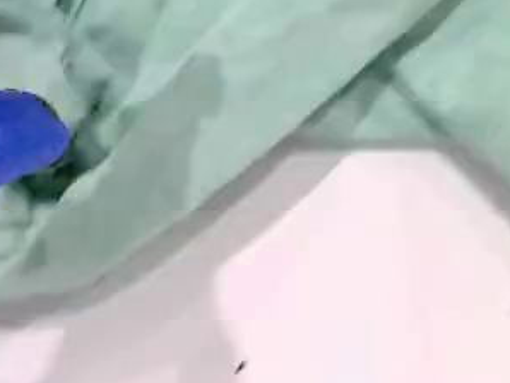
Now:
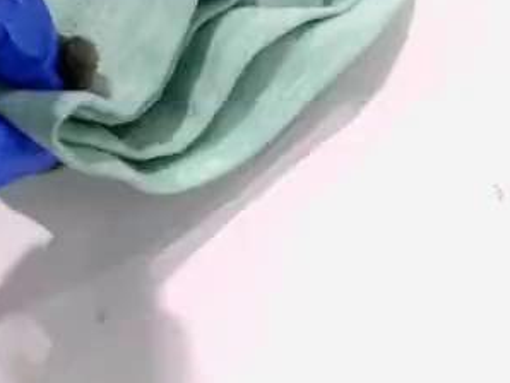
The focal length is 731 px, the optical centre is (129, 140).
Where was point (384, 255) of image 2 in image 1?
out of view
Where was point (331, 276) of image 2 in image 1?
out of view
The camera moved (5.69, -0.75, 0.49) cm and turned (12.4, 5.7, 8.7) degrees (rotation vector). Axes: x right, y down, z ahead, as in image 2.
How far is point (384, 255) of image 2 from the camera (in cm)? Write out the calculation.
In image 1: out of view, so can't triangulate
Estimated depth ≈ 13.5 cm
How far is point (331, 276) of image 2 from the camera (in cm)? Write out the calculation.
In image 1: out of view, so can't triangulate
Estimated depth ≈ 13.7 cm
